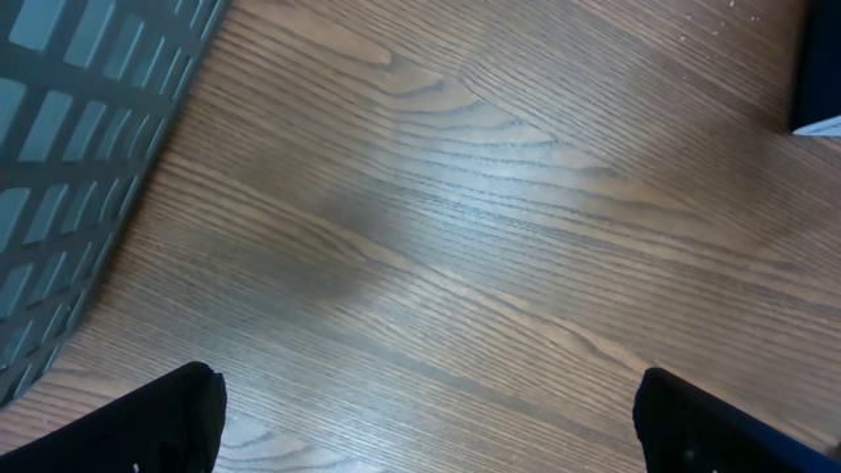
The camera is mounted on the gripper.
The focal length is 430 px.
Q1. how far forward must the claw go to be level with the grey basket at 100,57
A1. about 96 mm

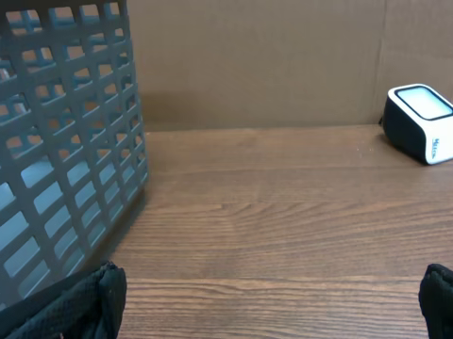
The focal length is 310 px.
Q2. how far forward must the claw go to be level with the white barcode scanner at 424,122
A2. about 364 mm

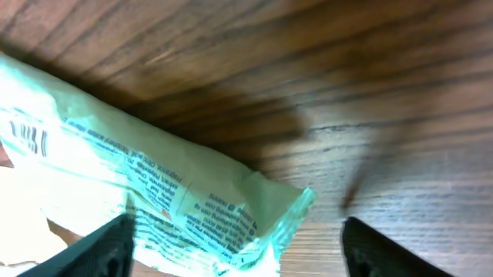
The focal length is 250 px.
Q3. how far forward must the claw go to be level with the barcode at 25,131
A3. about 13 mm

